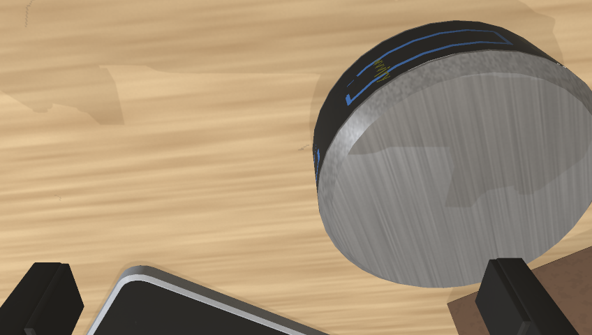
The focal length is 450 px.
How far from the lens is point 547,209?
0.439 ft

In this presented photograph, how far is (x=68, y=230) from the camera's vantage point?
17.9 centimetres

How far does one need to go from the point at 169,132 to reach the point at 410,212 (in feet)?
0.279

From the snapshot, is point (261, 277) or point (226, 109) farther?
point (261, 277)

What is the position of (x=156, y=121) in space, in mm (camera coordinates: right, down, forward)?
(-48, -16, 153)

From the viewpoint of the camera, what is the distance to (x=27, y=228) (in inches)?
7.00

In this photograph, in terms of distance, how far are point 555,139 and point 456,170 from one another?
0.088 feet

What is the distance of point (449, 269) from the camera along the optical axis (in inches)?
5.78

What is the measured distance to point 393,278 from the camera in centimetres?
14.8

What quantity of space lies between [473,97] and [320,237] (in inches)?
3.64

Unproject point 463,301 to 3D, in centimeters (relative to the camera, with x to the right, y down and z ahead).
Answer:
(7.6, 6.1, 20.5)

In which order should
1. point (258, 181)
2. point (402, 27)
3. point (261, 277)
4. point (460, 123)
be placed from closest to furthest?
point (460, 123) < point (402, 27) < point (258, 181) < point (261, 277)

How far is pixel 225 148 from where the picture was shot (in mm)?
160

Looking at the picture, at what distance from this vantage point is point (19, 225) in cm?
17.7

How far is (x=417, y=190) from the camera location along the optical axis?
0.422ft

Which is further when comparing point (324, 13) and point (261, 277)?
point (261, 277)

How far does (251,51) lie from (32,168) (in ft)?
0.302
